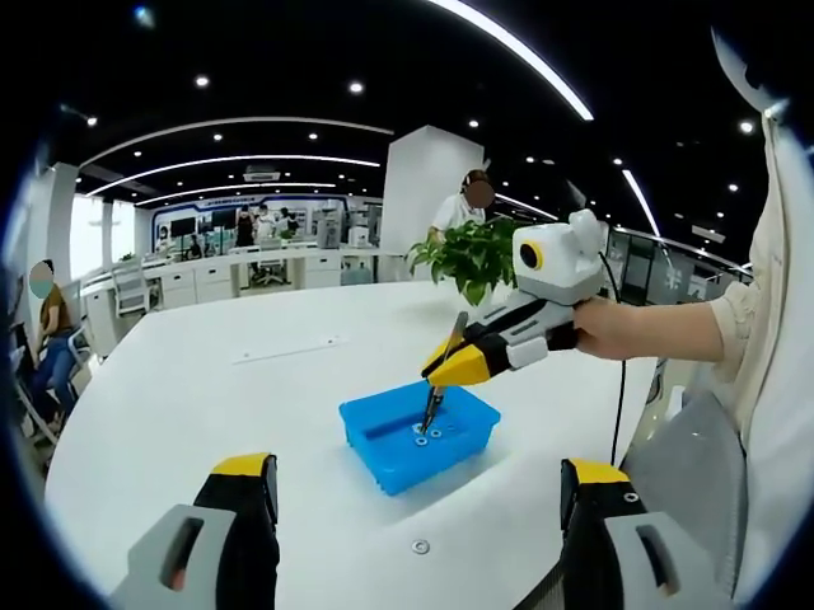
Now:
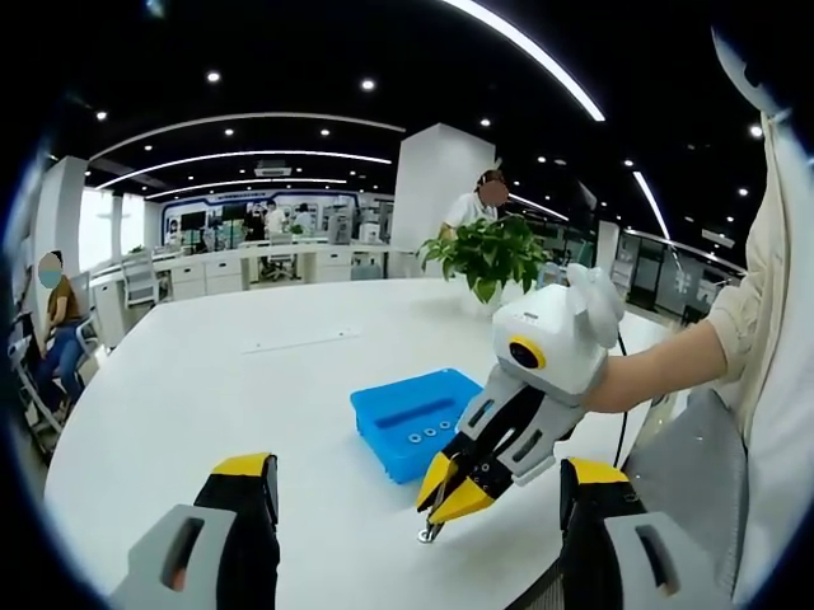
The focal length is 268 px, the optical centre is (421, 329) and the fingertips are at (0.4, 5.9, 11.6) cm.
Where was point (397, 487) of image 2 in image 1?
[389, 499]
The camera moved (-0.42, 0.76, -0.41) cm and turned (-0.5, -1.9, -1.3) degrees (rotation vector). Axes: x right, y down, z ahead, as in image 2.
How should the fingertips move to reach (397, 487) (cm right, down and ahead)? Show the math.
Same point in image 1: (389, 499)
Lens distortion: too large to triangulate
Depth ≈ 24.8 cm
Right of the camera ≈ -2.6 cm
Down from the camera ≈ 16.8 cm
Offset = (right, down, depth) − fingertips = (-2.6, 16.8, 24.8) − (0.4, 5.9, 11.6) = (-3.0, 10.9, 13.2) cm
Between the fingers? no
